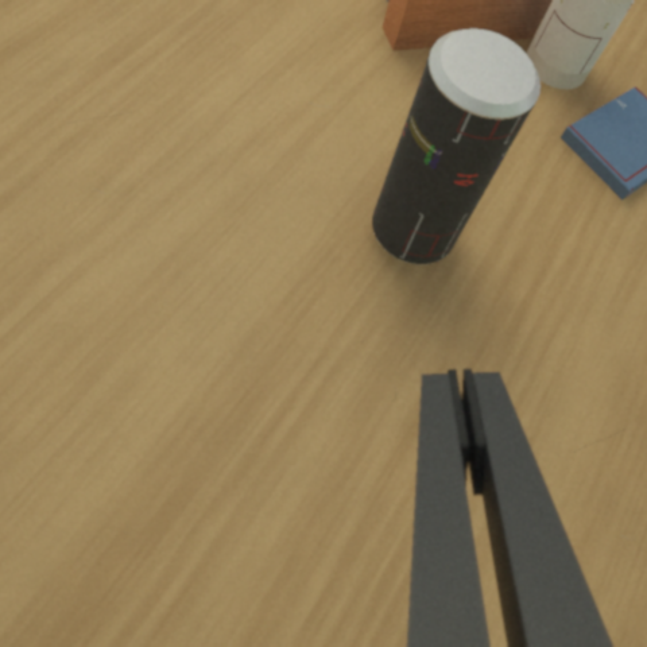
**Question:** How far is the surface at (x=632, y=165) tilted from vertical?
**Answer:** 90°.

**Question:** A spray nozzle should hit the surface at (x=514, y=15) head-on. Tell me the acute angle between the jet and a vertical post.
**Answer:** 90°.

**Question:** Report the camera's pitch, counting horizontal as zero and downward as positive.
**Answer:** 62°.

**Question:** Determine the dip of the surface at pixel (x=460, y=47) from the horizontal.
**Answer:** 0°.

